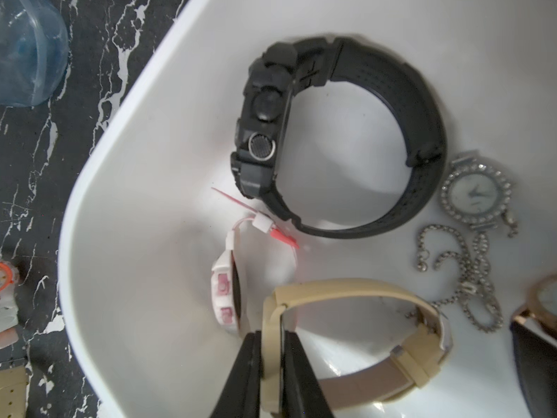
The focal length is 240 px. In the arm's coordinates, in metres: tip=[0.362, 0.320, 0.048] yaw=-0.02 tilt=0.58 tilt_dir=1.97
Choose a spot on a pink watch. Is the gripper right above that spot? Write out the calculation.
Pink watch: at (224, 288)
Spot straight below the gripper: (275, 343)
Error right in the picture ≈ -0.021 m
Error up in the picture ≈ 0.020 m
Picture right, in the arm's axes = (cos(yaw), sin(yaw)) = (cos(-0.02), sin(-0.02)) = (1.000, -0.020)
Picture up, in the arm's axes = (-sin(yaw), cos(yaw)) = (0.020, 1.000)
Move = error right × picture right + error up × picture up = -0.021 × (1.000, -0.020) + 0.020 × (0.020, 1.000) = (-0.021, 0.020) m
New position = tip + move = (0.362, 0.320) + (-0.021, 0.020) = (0.341, 0.340) m
Length of the move = √((-0.021)² + 0.020²) = 0.029 m
Lined up (within 0.02 m)? 0.029 ≥ 0.02, so no
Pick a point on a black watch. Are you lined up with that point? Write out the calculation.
Black watch: at (419, 116)
Spot straight below the gripper: (275, 343)
Error right in the picture ≈ 0.058 m
Error up in the picture ≈ 0.088 m
Picture right, in the arm's axes = (cos(yaw), sin(yaw)) = (cos(-0.02), sin(-0.02)) = (1.000, -0.020)
Picture up, in the arm's axes = (-sin(yaw), cos(yaw)) = (0.020, 1.000)
Move = error right × picture right + error up × picture up = 0.058 × (1.000, -0.020) + 0.088 × (0.020, 1.000) = (0.060, 0.087) m
New position = tip + move = (0.362, 0.320) + (0.060, 0.087) = (0.422, 0.407) m
Length of the move = √(0.060² + 0.087²) = 0.106 m
Lined up (within 0.02 m)? 0.106 ≥ 0.02, so no
